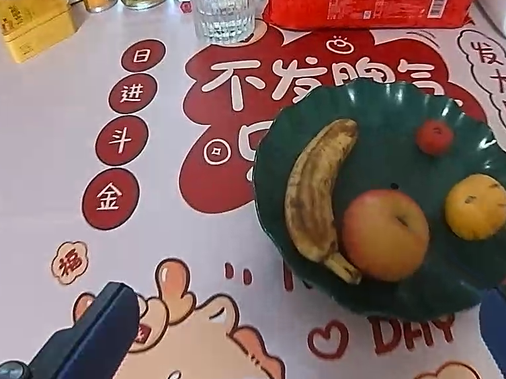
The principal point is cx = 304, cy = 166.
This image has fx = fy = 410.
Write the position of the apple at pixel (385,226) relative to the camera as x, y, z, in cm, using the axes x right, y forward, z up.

(5.3, 26.1, -3.6)

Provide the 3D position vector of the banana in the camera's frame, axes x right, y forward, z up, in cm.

(0.3, 29.7, -1.6)

